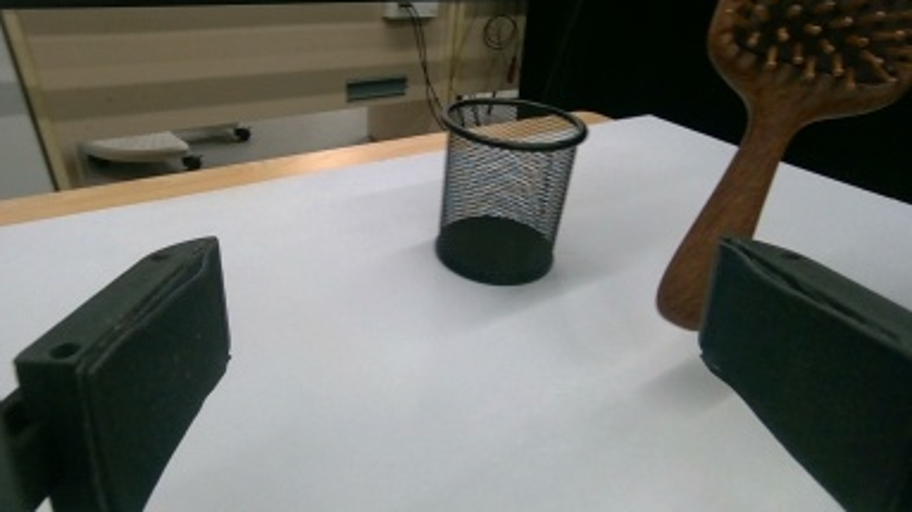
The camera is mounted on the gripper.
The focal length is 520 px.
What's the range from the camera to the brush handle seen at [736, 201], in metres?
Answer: 0.227 metres
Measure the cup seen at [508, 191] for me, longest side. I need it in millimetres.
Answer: 125 millimetres
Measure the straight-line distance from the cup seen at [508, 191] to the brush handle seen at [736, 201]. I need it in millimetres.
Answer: 115 millimetres
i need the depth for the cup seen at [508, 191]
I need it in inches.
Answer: 11.9 inches
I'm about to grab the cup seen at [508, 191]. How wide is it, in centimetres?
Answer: 7.5 centimetres
